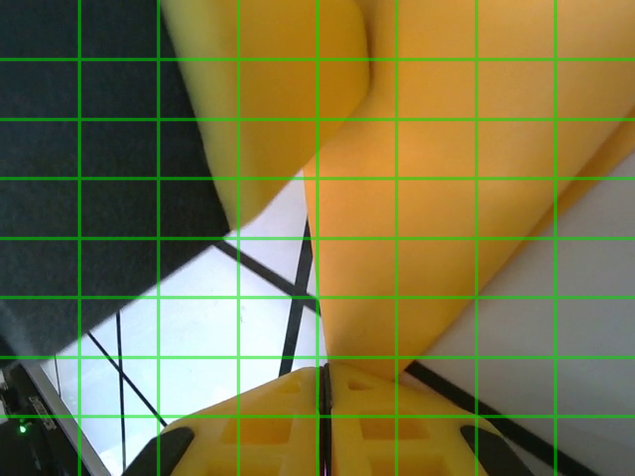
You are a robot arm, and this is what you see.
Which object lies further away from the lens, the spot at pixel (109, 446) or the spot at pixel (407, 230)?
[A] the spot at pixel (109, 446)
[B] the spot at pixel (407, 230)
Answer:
A
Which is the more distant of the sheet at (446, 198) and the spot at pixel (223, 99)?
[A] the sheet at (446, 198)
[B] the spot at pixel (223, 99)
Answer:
A
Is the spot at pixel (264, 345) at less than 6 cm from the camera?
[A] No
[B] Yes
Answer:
A
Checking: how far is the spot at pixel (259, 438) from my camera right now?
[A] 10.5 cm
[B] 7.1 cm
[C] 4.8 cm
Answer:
B
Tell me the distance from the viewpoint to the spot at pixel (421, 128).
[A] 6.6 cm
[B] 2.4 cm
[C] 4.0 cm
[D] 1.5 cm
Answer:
A
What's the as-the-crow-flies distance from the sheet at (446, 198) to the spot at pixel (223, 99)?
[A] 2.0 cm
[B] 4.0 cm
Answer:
B
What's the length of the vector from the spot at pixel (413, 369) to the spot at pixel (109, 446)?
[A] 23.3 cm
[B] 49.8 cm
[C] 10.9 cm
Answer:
A
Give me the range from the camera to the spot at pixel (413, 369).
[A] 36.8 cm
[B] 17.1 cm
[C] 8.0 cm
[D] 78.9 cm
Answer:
C
